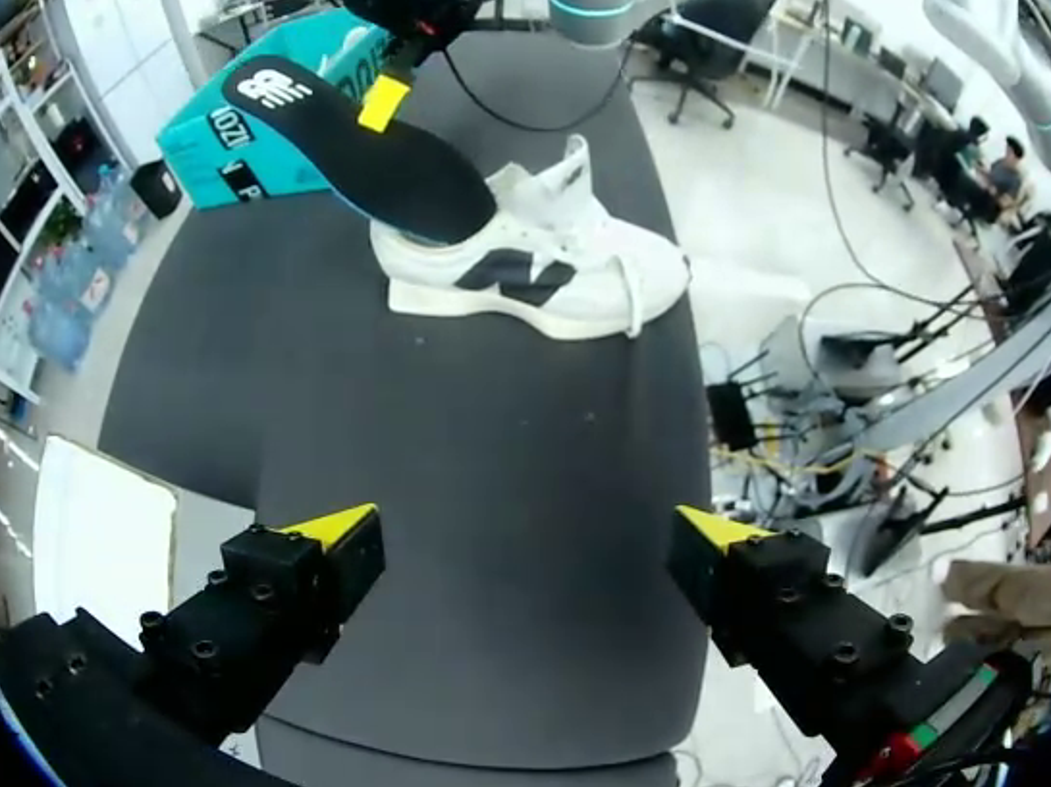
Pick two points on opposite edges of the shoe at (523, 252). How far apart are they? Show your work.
True size ≈ 15.3 cm
Edge pixels: (491, 178), (562, 339)
Size in pixels = √((562 − 491)² + (339 − 178)²) = 176 px
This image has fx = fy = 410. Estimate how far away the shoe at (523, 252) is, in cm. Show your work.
Depth = focal length × true size / size in pixels = 410 × 15.3 / 176 = 35.6 cm
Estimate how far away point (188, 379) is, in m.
0.331
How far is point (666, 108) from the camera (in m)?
1.923
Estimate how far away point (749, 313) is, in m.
1.324
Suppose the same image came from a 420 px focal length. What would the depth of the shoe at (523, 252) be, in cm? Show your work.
Depth = focal length × true size / size in pixels = 420 × 15.3 / 176 = 36.5 cm
